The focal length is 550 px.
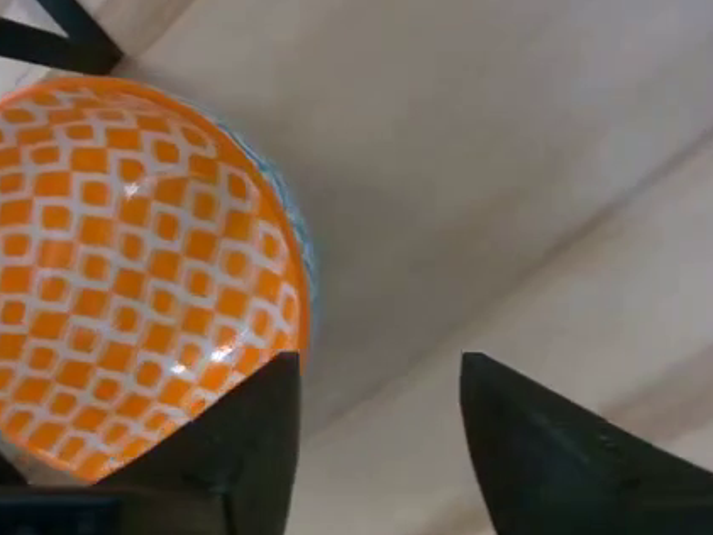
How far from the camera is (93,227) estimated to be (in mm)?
186

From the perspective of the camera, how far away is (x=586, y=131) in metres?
0.183

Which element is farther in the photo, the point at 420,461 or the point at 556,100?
the point at 420,461

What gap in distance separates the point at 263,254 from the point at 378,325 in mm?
54

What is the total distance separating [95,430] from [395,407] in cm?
10.7

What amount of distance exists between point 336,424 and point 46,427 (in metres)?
0.103

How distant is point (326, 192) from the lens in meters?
0.196

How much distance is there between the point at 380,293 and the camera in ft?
0.665

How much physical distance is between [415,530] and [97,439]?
13.0 centimetres

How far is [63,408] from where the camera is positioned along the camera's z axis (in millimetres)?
177

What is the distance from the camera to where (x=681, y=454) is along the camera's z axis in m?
0.204

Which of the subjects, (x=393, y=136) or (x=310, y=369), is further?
(x=310, y=369)

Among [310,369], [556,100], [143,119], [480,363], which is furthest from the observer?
[310,369]

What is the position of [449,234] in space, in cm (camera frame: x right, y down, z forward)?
(3.2, -1.1, 19.5)

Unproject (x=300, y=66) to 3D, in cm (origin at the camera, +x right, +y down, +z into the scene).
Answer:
(-1.9, -6.8, 18.8)

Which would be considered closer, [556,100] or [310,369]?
[556,100]

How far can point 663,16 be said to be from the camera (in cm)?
17.4

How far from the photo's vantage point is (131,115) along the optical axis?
0.520 feet

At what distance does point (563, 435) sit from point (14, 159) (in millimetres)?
171

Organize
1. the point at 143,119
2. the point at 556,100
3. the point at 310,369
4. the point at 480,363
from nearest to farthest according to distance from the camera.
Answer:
1. the point at 480,363
2. the point at 143,119
3. the point at 556,100
4. the point at 310,369

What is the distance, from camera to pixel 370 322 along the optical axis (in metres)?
0.205

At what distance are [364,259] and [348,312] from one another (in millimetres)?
21

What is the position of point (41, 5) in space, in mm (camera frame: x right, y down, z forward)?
(-111, -92, 189)
